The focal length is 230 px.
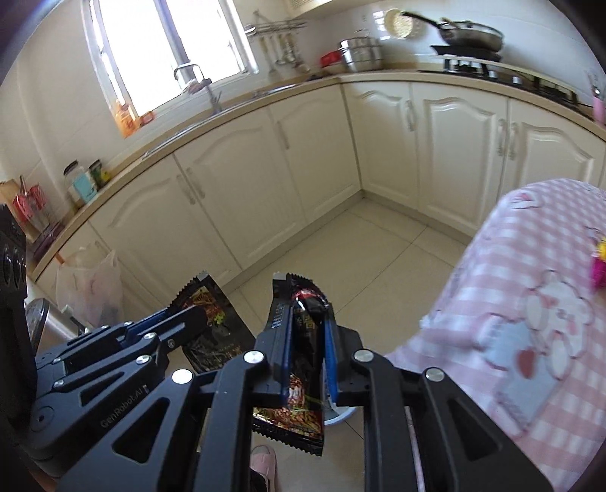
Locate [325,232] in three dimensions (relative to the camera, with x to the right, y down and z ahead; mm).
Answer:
(110, -119, 1303)

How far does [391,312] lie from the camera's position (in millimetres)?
863

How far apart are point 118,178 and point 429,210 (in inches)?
54.52

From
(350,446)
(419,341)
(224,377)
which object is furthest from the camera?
(350,446)

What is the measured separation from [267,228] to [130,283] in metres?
0.704

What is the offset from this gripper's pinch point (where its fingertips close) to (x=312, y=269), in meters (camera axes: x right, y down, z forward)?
(0.034, 0.042, 1.006)

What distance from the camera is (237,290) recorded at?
1169 mm

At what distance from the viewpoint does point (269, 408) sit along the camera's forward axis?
0.063 meters

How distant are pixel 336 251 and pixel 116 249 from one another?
3.358 ft

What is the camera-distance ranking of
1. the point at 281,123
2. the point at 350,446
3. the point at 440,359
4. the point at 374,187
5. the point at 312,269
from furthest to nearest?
the point at 374,187, the point at 312,269, the point at 281,123, the point at 350,446, the point at 440,359

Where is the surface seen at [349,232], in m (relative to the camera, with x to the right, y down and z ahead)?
(0.237, -0.111, 1.246)

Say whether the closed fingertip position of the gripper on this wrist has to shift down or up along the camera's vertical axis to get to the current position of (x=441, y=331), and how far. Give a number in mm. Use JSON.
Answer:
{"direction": "down", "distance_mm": 21}

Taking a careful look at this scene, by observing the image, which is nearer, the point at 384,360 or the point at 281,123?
the point at 384,360

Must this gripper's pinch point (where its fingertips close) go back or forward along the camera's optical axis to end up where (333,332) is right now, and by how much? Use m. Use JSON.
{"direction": "back", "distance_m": 0.039}

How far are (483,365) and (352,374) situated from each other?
0.321 ft

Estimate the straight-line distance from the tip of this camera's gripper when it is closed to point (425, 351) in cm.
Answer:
11.4

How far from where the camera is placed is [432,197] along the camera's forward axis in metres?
0.974

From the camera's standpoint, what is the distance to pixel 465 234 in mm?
920

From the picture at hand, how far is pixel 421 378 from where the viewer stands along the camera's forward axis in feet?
0.212

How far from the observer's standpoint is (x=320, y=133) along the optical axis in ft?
3.352

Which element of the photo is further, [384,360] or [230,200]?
[230,200]

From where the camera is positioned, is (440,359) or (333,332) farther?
(440,359)

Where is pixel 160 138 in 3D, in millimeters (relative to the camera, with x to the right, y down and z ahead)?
(-847, -673, 1049)

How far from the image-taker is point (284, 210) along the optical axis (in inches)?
44.36

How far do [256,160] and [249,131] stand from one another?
0.130m

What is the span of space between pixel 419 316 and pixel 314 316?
858mm

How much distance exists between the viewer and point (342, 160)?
3.883 feet
